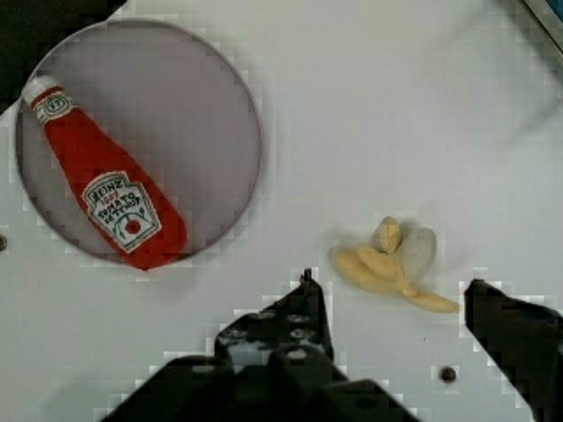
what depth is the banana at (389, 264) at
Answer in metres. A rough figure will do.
Around 0.53 metres.
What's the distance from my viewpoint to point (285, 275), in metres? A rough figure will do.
Its depth is about 0.54 metres.
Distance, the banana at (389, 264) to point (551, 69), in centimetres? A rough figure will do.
Close to 26 centimetres.
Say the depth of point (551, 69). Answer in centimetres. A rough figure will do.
It's about 55 centimetres away.
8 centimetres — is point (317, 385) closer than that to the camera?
No
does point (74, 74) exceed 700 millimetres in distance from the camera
No
